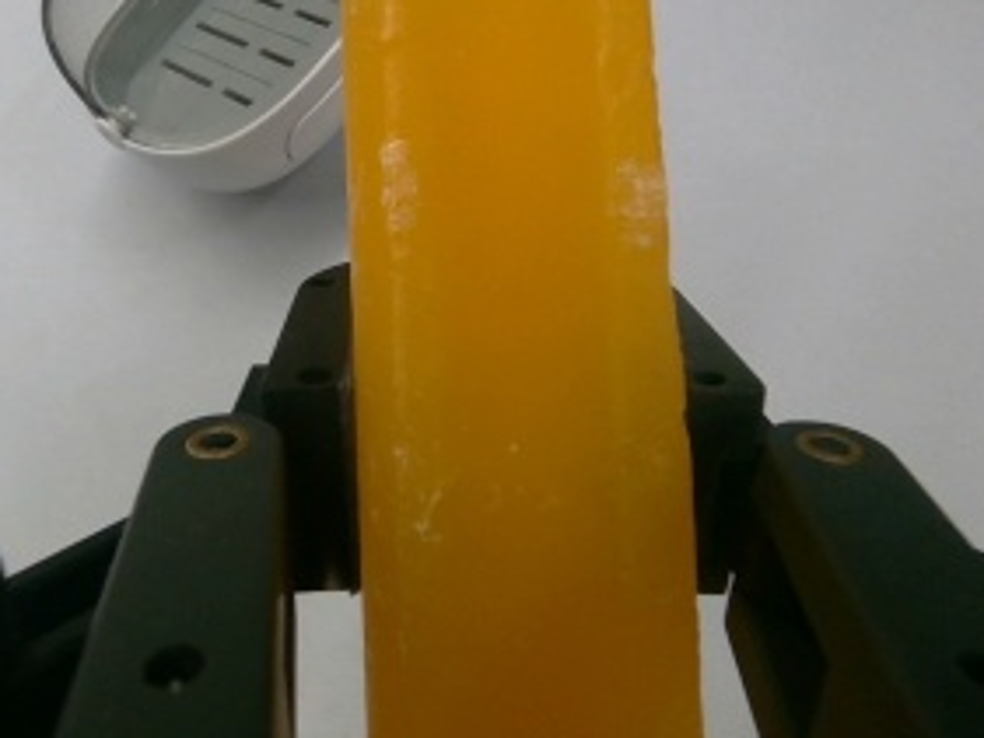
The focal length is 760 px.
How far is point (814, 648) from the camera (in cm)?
6.8
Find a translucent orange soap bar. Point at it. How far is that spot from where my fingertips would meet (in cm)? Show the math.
Where the fingertips would meet: at (498, 360), depth ≈ 11.2 cm
Translucent orange soap bar: at (527, 508), depth ≈ 7.4 cm
Forward = object depth − fingertip depth = 7.4 − 11.2 = -3.8 cm
Right of the fingertips ≈ -0.1 cm
Down from the fingertips ≈ 1.4 cm
Total distance = √(forward² + right² + down²) = √((-3.8)² + (-0.1)² + 1.4²) = 4.1 cm
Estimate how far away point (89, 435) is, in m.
0.233
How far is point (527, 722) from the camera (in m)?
0.073
